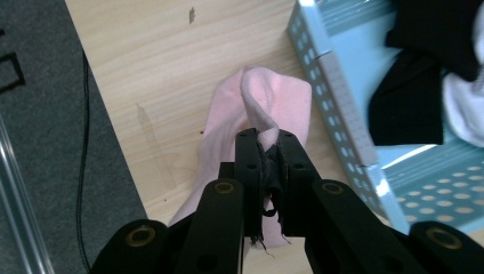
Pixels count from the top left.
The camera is 0.24 metres above the table.
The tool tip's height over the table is 0.13 metres.
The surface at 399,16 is 0.03 metres above the table.
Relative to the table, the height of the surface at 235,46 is 0.00 metres.
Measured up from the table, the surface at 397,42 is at 0.02 metres.
